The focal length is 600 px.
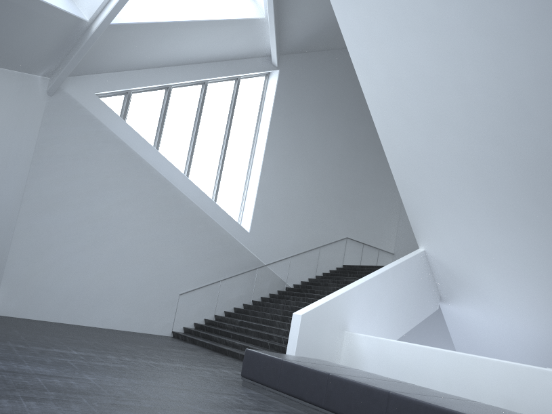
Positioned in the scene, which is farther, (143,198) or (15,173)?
(143,198)

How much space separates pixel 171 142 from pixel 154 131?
68cm

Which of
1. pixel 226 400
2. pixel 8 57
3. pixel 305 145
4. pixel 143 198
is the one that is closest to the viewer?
pixel 226 400

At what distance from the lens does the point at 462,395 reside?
1031cm

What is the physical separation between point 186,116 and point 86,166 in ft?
13.7

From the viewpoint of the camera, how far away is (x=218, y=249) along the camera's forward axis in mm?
19223

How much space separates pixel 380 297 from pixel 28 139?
373 inches

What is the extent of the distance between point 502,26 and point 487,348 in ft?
36.6

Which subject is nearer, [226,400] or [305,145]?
[226,400]

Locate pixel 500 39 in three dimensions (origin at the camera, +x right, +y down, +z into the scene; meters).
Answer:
(3.64, -2.71, 9.77)

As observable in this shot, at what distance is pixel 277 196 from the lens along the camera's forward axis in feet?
69.2

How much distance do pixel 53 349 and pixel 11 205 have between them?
5887 millimetres

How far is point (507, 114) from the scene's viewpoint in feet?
35.2

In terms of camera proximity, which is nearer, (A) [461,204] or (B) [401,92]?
(B) [401,92]

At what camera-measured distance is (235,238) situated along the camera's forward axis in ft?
64.7

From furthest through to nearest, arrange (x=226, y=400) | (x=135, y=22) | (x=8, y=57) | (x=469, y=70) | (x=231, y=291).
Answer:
1. (x=231, y=291)
2. (x=135, y=22)
3. (x=8, y=57)
4. (x=469, y=70)
5. (x=226, y=400)

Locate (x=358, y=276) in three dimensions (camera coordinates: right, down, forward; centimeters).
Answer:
(288, 243, 2088)

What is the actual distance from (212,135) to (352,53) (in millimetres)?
7376

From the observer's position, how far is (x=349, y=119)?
23965 mm

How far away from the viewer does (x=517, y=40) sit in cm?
949

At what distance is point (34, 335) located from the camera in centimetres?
1124

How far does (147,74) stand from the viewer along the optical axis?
57.0 feet

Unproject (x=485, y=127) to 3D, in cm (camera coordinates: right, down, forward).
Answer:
(399, -152, 1146)
